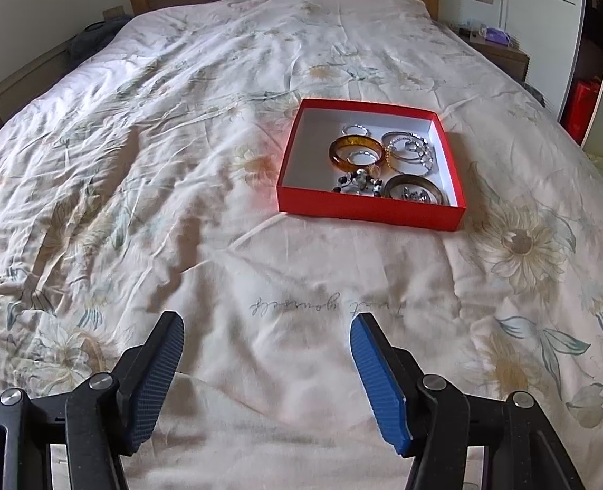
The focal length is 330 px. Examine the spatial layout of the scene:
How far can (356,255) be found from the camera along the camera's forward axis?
0.32 meters

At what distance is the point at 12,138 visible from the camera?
584mm

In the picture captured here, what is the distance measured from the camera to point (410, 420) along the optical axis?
0.220 feet

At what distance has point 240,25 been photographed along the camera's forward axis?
3.282ft

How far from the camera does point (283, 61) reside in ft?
2.28

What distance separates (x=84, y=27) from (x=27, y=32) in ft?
1.67

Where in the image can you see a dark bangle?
(415, 191)

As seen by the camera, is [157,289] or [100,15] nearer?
[157,289]

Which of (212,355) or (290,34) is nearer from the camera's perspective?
(212,355)

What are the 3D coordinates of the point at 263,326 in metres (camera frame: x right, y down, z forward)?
(-0.032, 0.071, 0.273)

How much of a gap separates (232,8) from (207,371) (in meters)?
1.51

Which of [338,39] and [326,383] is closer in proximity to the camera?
[326,383]

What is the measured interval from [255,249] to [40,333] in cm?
24.2

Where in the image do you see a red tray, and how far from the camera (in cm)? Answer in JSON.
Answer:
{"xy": [365, 212], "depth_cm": 33.9}

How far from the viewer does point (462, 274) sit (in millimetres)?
299

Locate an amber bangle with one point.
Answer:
(357, 152)

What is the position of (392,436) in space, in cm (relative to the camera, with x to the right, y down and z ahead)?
(2.4, 4.8, 6.9)

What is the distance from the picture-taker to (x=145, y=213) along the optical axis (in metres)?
0.38

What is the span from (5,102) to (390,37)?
6.088 ft

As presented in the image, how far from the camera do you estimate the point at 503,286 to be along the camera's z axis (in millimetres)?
288
